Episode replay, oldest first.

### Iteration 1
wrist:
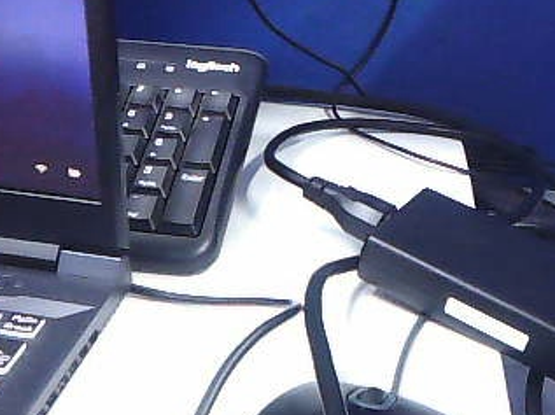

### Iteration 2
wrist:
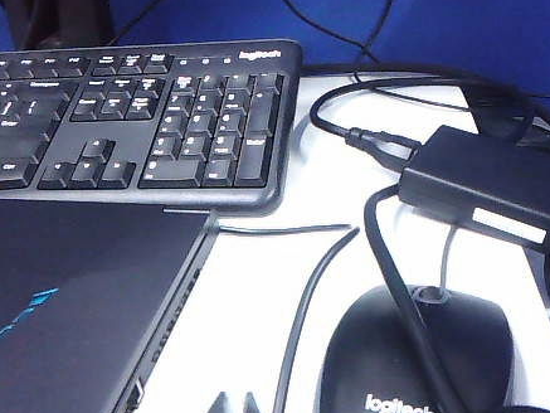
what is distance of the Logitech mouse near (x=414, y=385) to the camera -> It's 6.8 inches away.
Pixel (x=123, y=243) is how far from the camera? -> 10.5 inches, roughly.
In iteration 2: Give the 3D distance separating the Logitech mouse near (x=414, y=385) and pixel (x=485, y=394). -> My estimate is 0.8 inches.
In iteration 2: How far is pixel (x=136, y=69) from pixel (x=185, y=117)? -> Roughly 2.6 inches in a straight line.
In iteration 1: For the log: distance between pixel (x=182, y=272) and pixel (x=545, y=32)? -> Estimated: 11.0 inches.
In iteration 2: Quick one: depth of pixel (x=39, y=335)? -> Around 8.7 inches.
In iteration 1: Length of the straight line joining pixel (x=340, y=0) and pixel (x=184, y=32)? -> It's about 4.0 inches.
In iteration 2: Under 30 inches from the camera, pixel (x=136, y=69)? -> Yes
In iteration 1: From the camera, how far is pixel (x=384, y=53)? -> Close to 19.5 inches.
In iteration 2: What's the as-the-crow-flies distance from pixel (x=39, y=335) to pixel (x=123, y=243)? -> It comes to 2.3 inches.
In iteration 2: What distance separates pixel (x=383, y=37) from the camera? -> 18.7 inches, roughly.
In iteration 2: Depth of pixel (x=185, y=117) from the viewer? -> Pixel (x=185, y=117) sits about 14.2 inches away.
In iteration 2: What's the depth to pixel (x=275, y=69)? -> Its depth is about 15.0 inches.
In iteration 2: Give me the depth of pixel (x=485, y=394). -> 6.7 inches, roughly.
